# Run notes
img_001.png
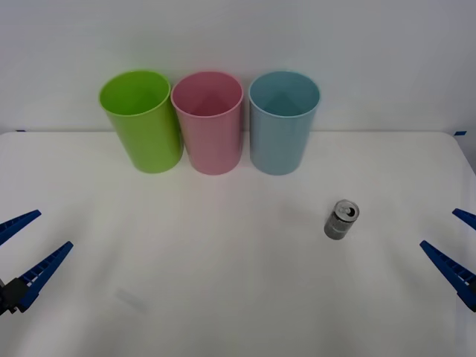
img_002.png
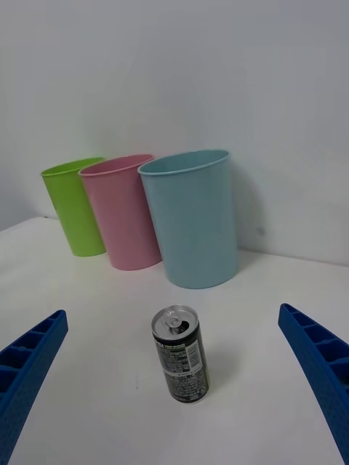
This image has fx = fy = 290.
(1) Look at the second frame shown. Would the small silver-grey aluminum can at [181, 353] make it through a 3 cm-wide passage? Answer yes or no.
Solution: No
